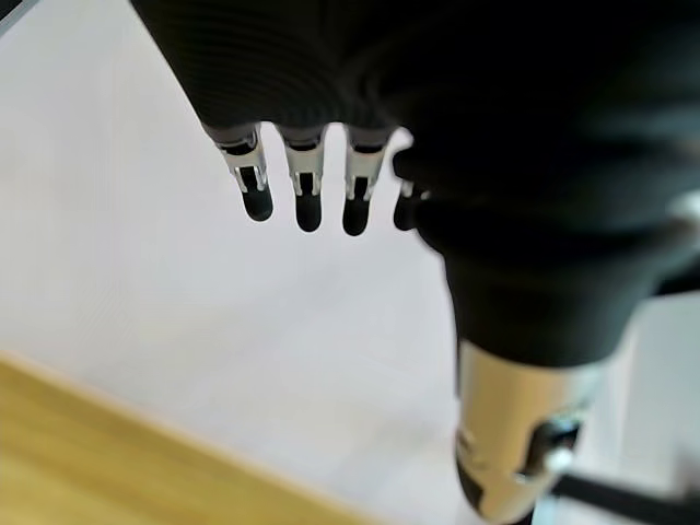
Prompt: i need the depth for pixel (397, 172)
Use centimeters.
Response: 6.9 centimeters.

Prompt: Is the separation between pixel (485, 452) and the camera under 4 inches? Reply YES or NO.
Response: YES.

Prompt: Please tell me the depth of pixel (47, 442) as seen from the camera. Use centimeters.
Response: 15.5 centimeters.

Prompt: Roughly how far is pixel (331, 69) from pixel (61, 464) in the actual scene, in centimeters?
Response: 19.8 centimeters.

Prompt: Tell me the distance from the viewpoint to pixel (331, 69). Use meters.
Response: 0.057 meters.

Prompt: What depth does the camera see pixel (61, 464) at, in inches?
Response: 5.9 inches.

